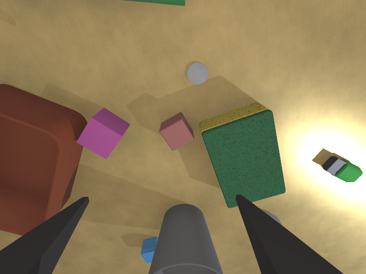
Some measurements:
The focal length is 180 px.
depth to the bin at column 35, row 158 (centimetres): 23.9
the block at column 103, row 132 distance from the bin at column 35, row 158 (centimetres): 12.3
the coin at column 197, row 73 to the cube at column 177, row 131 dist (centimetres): 6.7
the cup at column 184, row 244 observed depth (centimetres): 21.1
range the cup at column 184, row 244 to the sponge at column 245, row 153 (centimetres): 12.5
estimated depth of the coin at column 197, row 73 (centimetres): 20.0
